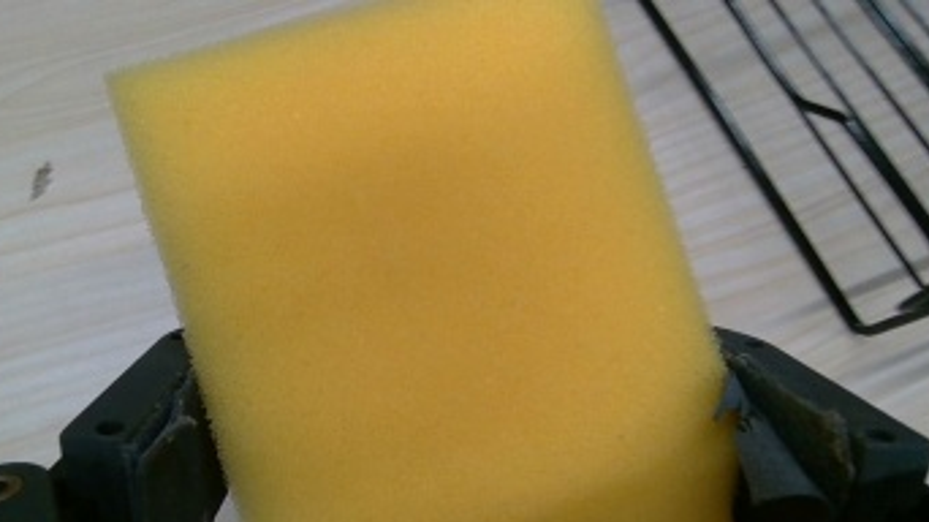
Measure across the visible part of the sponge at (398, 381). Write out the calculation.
Actual size ≈ 6.7 cm
Edges: (219, 437), (694, 291)
Size in pixels = √((694 - 219)² + (437 - 291)²) = 497 px
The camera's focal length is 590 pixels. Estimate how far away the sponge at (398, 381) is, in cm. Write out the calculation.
Depth = focal length · actual size / size in pixels = 590 · 6.7 / 497 = 8.0 cm
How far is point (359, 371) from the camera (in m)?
0.075
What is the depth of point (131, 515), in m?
0.065
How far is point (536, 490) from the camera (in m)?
0.075
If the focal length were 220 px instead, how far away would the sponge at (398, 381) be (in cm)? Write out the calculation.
Depth = focal length · actual size / size in pixels = 220 · 6.7 / 497 = 3.0 cm
